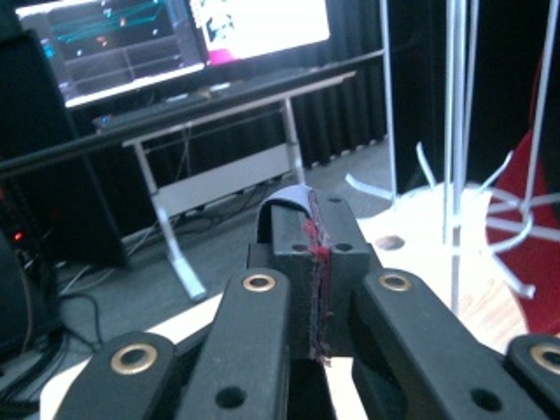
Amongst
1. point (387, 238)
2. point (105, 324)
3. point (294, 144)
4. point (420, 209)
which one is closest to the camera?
point (387, 238)

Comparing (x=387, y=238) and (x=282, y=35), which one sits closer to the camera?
(x=387, y=238)

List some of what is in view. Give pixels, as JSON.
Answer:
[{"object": "rack", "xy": [454, 132]}]

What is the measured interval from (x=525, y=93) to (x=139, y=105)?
148.1 cm

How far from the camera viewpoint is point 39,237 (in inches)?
69.52

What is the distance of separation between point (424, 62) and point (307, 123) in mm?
1113

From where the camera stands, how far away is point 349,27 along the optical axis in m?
2.426

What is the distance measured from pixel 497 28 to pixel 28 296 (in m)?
1.963

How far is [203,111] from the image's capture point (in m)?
1.136

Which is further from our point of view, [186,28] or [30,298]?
[186,28]

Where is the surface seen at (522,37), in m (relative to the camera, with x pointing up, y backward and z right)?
(0.585, -1.302, 0.821)

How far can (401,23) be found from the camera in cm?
149.8

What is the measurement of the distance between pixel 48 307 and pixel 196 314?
127.8 centimetres

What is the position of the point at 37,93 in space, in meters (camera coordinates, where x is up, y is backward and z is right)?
(0.433, -1.370, -0.900)

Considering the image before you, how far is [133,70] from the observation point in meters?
1.490

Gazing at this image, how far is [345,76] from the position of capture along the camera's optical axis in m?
1.386

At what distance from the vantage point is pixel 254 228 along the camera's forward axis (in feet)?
6.744

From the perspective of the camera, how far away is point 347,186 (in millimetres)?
2294
